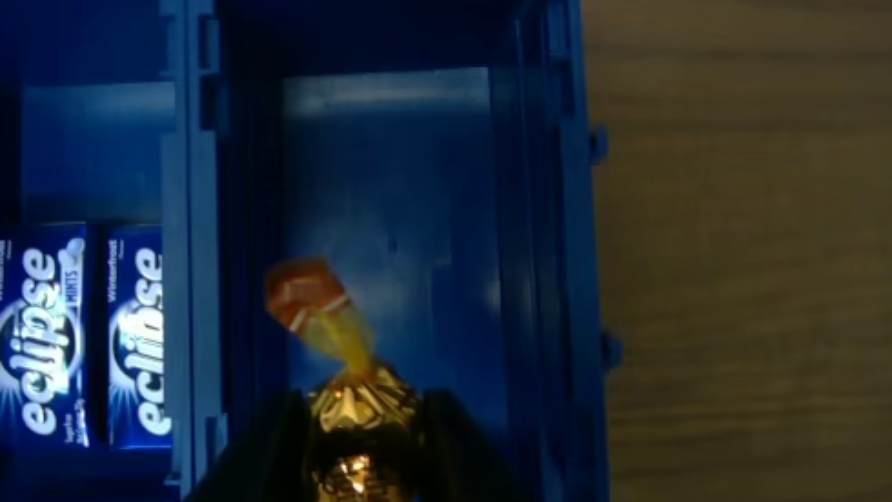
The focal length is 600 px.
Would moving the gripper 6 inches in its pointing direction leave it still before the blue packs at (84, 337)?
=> no
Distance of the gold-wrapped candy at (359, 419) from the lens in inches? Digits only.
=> 3.2
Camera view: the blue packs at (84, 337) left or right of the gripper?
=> left
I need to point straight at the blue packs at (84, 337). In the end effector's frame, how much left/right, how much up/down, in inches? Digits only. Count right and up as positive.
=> -3.8, -2.2
